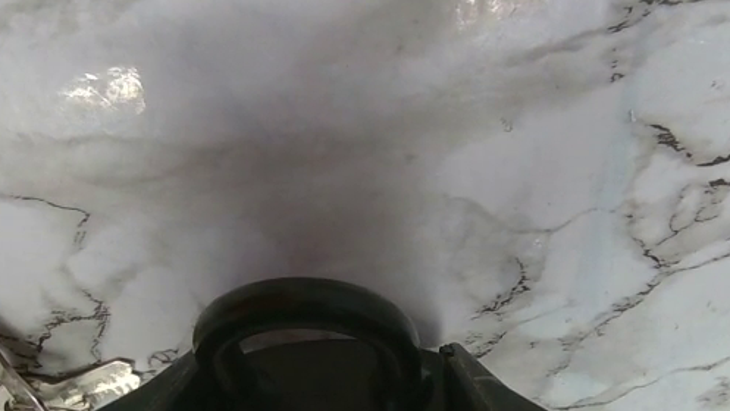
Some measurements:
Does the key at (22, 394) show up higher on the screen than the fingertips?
No
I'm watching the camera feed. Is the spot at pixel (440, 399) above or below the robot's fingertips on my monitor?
Below
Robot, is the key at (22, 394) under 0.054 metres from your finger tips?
No
